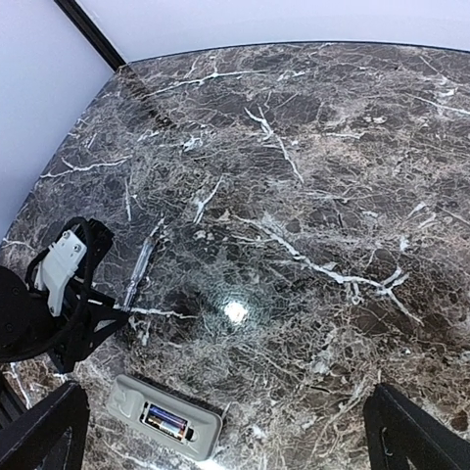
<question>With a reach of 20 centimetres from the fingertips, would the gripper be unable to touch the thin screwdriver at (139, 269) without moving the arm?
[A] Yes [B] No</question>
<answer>A</answer>
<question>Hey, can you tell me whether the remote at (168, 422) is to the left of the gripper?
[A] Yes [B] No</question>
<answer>A</answer>
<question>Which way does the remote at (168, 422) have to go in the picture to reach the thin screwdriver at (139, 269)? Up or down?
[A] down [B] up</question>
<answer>B</answer>
